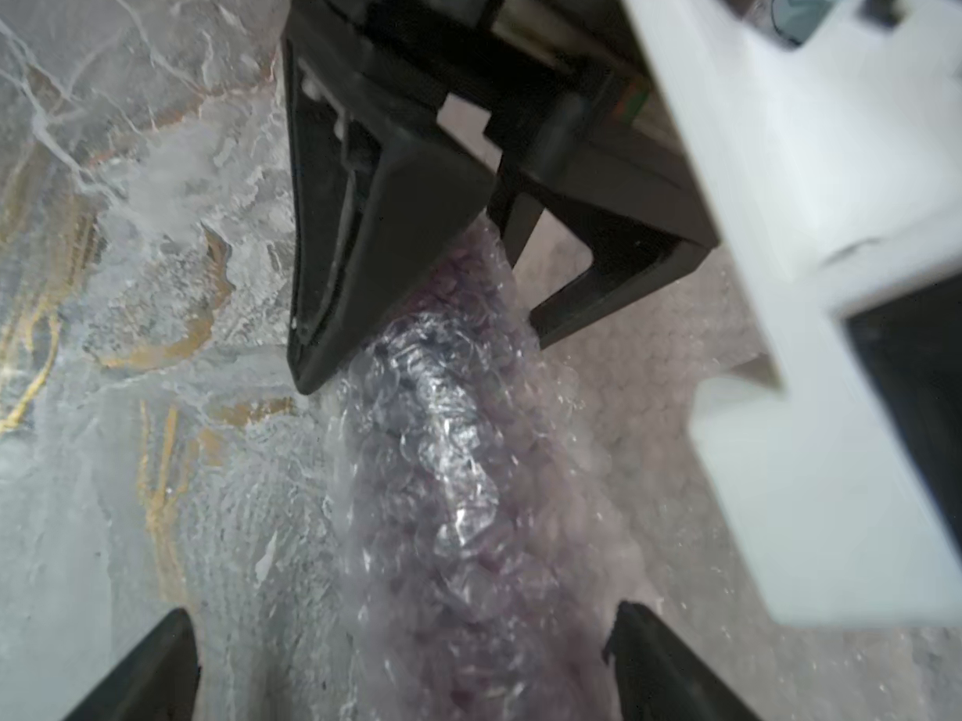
TCP aim correction toward the purple bottle seen at (464, 688)	right 0.9 cm; down 0.7 cm
